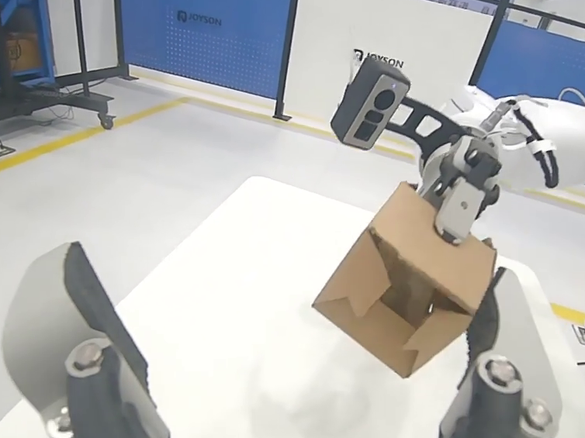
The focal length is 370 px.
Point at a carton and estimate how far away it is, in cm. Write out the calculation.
Location: (403, 292)
Edge pixels: (364, 347), (445, 239)
Apparent span = sqrt((445 - 364)^2 + (347 - 239)^2) = 135 px
Real span: about 8.9 cm
Distance = focal length * real span / apparent span = 370 * 8.9 / 135 = 24.4 cm
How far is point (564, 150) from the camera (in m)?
0.357
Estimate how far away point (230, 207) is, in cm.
64.9
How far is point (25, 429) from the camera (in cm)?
29.4
